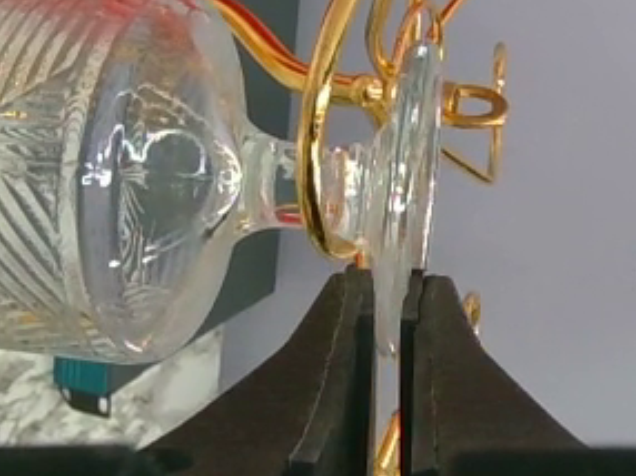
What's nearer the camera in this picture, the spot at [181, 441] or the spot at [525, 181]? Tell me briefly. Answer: The spot at [181, 441], by the look of it.
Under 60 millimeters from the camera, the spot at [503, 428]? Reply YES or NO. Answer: NO
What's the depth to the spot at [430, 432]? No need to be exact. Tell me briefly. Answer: The spot at [430, 432] sits about 81 millimeters away.
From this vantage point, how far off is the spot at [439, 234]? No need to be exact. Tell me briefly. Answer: Depth: 869 millimeters.
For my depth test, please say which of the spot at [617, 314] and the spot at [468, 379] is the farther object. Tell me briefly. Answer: the spot at [617, 314]
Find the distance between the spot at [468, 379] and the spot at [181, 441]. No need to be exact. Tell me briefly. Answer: Best guess: 32 millimeters.
